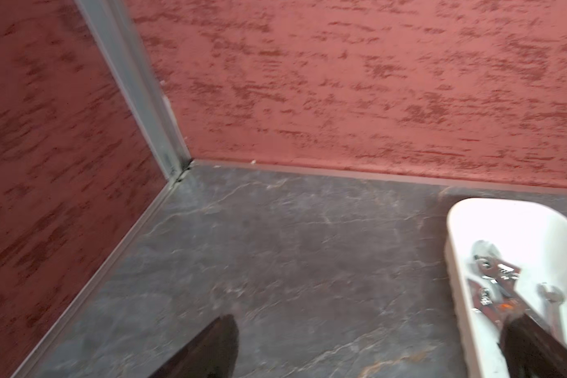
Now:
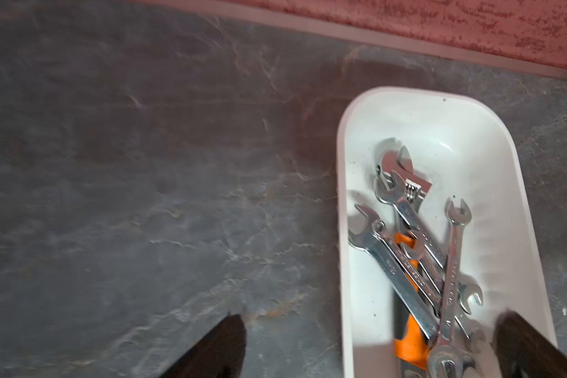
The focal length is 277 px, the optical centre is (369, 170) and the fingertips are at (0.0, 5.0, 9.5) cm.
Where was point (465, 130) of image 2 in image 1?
[538, 228]
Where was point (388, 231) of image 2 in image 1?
[493, 299]
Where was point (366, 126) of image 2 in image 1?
[462, 228]
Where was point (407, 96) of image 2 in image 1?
[487, 203]
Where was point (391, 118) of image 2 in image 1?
[479, 221]
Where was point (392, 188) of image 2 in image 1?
[489, 268]
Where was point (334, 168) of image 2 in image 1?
[443, 258]
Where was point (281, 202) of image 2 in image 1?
[410, 279]
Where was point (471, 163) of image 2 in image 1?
[551, 254]
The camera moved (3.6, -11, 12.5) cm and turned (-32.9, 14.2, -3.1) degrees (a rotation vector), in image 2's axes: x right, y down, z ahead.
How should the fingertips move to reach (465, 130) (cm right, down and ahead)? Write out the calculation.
Match in image 1: (538, 228)
Lens distortion: small, but non-square pixels can throw off triangulation
Estimated depth ≈ 27.7 cm
Right of the camera ≈ 9.6 cm
Down from the camera ≈ -3.7 cm
Offset = (right, down, depth) − fingertips = (9.6, -3.7, 27.7) − (0.0, 5.0, 9.5) = (9.6, -8.7, 18.2) cm
Would the fingertips close on that exact spot? no
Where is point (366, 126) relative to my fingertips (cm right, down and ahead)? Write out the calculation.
Match in image 1: (462, 228)
Lens distortion: small, but non-square pixels can throw off triangulation
Estimated depth ≈ 26.4 cm
Right of the camera ≈ -0.3 cm
Down from the camera ≈ -3.9 cm
Offset = (right, down, depth) − fingertips = (-0.3, -3.9, 26.4) − (0.0, 5.0, 9.5) = (-0.3, -8.9, 16.9) cm
Would the fingertips close on that exact spot? no
